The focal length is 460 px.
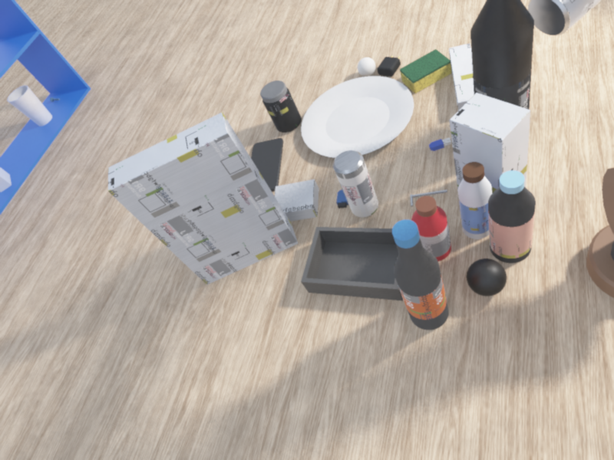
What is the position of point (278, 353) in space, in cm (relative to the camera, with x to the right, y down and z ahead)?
(-4.8, 20.6, 76.3)

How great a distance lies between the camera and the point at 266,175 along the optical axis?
3.299 feet

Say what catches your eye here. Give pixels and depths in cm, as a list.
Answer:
- phone [269, 160]: 103.2 cm
- box [490, 137]: 64.8 cm
- tray [352, 263]: 81.1 cm
- jar [281, 106]: 101.3 cm

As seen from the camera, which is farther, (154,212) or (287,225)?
(287,225)

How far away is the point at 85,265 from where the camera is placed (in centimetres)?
104.8

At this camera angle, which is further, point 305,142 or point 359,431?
point 305,142

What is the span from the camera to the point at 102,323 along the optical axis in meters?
0.930

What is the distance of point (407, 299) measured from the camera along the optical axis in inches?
25.12

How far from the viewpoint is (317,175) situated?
967mm

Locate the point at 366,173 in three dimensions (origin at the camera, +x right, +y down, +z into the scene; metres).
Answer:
(0.102, -0.097, 0.787)

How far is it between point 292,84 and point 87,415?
0.868m

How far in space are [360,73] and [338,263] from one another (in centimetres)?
50.8

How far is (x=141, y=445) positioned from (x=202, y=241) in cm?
34.9

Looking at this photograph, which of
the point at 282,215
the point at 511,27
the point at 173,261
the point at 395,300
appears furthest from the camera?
the point at 173,261

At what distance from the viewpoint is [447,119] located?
0.935 metres

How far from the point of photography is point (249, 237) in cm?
82.9

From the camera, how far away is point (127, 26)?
1.747m

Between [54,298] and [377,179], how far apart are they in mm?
753
